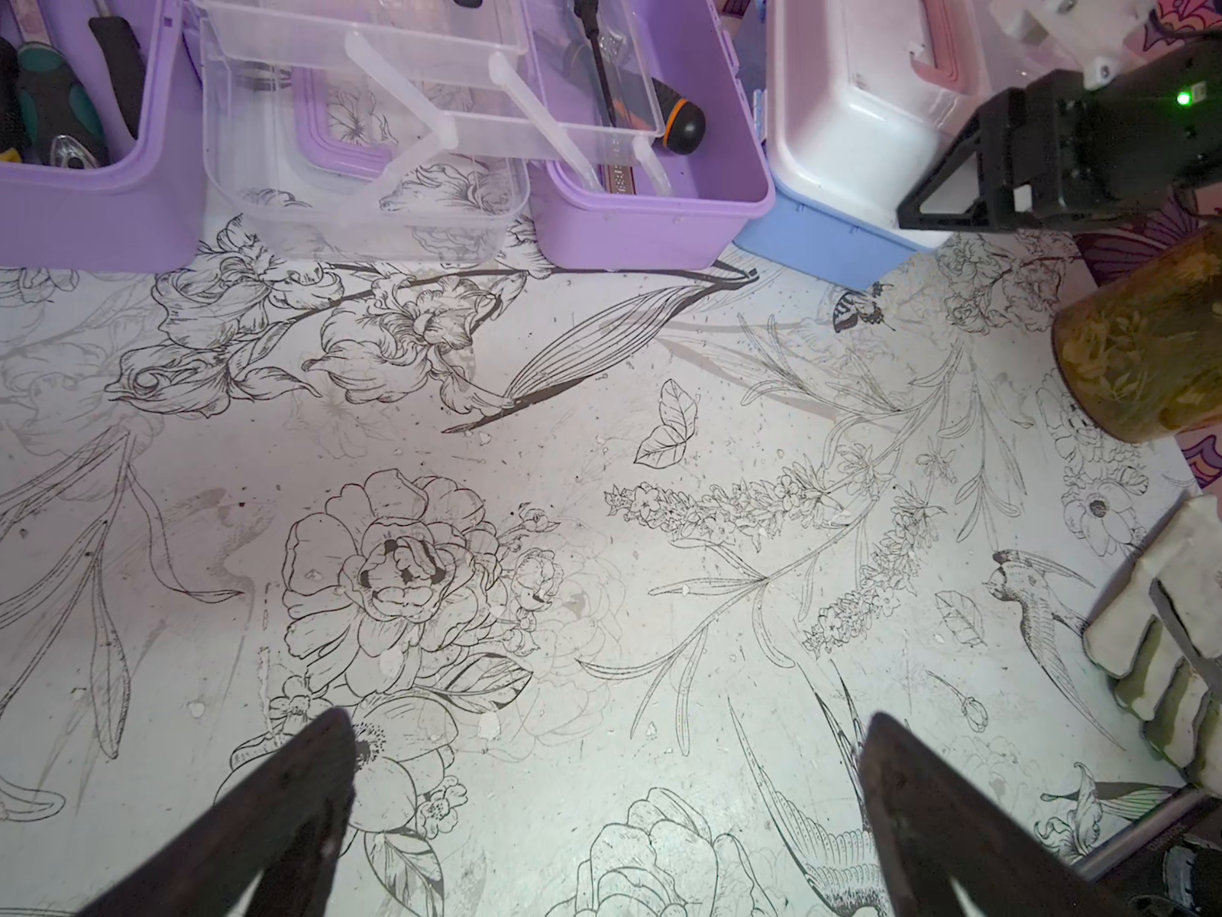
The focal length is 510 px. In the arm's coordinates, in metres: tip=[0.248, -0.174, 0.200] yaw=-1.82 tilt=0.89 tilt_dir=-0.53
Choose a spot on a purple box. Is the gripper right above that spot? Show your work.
Purple box: at (16, 215)
Going straight down, the gripper lands at: (492, 695)
Error right in the picture ≈ -0.225 m
Error up in the picture ≈ 0.186 m
Picture right, in the arm's axes = (cos(yaw), sin(yaw)) = (cos(-1.82), sin(-1.82)) = (-0.247, -0.969)
Picture up, in the arm's axes = (-sin(yaw), cos(yaw)) = (0.969, -0.247)
Move = error right × picture right + error up × picture up = -0.225 × (-0.247, -0.969) + 0.186 × (0.969, -0.247) = (0.236, 0.172) m
Goal = tip + move = (0.248, -0.174) + (0.236, 0.172) = (0.484, -0.002) m
Distance to move = √(0.236² + 0.172²) = 0.292 m
Lined up (within 0.02 m)? 0.292 ≥ 0.02, so no
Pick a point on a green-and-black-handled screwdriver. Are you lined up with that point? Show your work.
Green-and-black-handled screwdriver: at (62, 119)
Going straight down, the gripper lands at: (492, 695)
Error right in the picture ≈ -0.242 m
Error up in the picture ≈ 0.261 m
Picture right, in the arm's axes = (cos(yaw), sin(yaw)) = (cos(-1.82), sin(-1.82)) = (-0.247, -0.969)
Picture up, in the arm's axes = (-sin(yaw), cos(yaw)) = (0.969, -0.247)
Move = error right × picture right + error up × picture up = -0.242 × (-0.247, -0.969) + 0.261 × (0.969, -0.247) = (0.313, 0.170) m
Goal = tip + move = (0.248, -0.174) + (0.313, 0.170) = (0.561, -0.004) m
Distance to move = √(0.313² + 0.170²) = 0.356 m
Lined up (within 0.02 m)? 0.356 ≥ 0.02, so no
